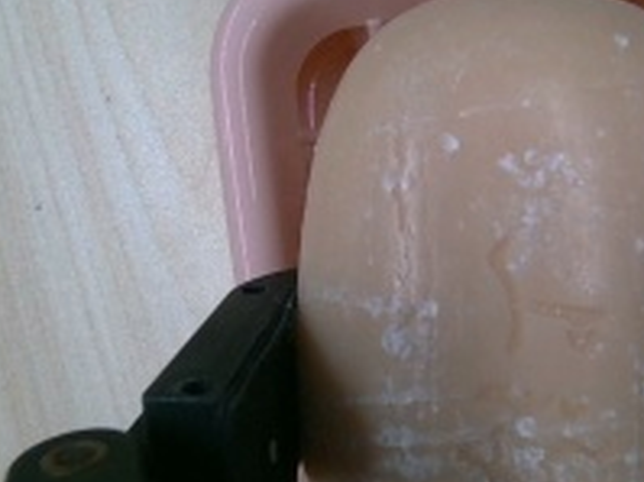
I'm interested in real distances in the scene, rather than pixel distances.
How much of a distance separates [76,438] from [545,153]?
0.177ft

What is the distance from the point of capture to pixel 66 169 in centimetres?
15.2

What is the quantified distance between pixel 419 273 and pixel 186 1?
97mm

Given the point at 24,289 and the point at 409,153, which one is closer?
the point at 409,153

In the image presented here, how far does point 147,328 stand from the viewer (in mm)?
148

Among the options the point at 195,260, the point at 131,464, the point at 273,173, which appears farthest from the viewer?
the point at 195,260

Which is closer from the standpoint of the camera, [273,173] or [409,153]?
[409,153]

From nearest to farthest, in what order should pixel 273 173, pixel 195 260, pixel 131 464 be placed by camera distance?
pixel 131 464, pixel 273 173, pixel 195 260

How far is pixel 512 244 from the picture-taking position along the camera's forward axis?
0.070 m

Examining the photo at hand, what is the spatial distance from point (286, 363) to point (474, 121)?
0.113ft

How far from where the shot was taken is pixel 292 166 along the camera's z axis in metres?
0.111

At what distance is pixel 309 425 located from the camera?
0.274 ft

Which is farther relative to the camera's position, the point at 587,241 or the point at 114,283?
the point at 114,283

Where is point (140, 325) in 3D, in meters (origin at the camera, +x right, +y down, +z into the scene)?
(-0.035, 0.017, 0.148)

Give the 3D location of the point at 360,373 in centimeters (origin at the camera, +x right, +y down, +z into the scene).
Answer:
(0.4, 1.4, 7.6)

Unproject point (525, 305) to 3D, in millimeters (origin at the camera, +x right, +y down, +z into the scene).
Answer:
(21, 7, 69)

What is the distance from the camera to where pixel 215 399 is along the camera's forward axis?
0.067m

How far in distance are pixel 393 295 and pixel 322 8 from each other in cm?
5.4

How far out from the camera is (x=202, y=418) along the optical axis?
6.7cm

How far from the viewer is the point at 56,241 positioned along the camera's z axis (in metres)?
0.152

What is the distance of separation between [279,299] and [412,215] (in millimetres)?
21

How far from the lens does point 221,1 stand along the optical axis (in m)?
0.145
